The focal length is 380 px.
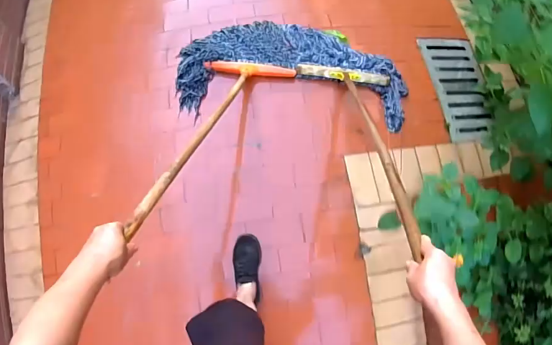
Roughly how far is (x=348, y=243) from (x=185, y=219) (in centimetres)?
57.9

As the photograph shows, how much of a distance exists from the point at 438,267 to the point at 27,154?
1604 mm

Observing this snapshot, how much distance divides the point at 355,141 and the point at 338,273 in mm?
513

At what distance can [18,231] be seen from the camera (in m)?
1.300

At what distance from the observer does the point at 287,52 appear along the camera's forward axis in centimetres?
151.7

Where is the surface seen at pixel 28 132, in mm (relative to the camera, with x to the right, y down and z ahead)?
(-1082, -214, 1437)

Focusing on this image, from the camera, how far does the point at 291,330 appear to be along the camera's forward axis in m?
1.217

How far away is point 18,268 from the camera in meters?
1.246

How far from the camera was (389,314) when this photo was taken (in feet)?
4.245

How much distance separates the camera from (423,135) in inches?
57.75

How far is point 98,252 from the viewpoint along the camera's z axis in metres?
0.455

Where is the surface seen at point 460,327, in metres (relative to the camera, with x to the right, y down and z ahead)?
(0.229, 0.180, 0.400)

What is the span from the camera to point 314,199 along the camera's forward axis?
4.501 ft

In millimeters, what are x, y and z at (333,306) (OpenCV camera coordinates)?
(203, 458, 1259)

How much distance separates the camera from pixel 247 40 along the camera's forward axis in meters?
1.526
